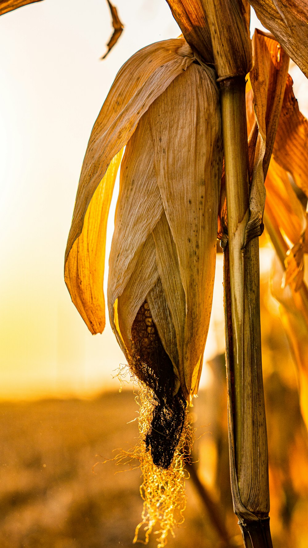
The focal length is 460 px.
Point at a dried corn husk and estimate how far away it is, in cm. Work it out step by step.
Position in the image: (171, 220)
Edge pixels: (185, 395), (190, 67)
Size in the image = sqrt((190 - 185)^2 + (395 - 67)^2) = 328 px
Actual size: about 20.0 cm
Distance from the camera = focal length * actual size / size in the image = 460 * 20.0 / 328 = 28.0 cm
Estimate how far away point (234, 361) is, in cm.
26.0
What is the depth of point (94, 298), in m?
0.326
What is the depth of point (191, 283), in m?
0.272
